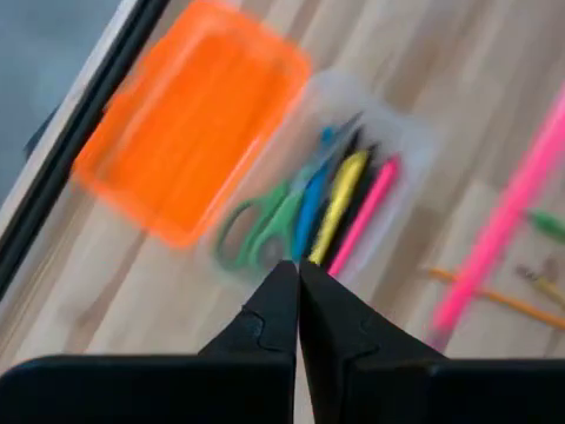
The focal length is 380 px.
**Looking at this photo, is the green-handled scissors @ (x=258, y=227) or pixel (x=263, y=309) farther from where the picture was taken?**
the green-handled scissors @ (x=258, y=227)

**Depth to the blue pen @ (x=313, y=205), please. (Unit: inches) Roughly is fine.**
14in

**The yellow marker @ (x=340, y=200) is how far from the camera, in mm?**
362mm

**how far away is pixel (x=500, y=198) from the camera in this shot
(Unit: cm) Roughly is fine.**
39cm

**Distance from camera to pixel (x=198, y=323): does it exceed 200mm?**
yep

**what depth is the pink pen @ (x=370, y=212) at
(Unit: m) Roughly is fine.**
0.37m

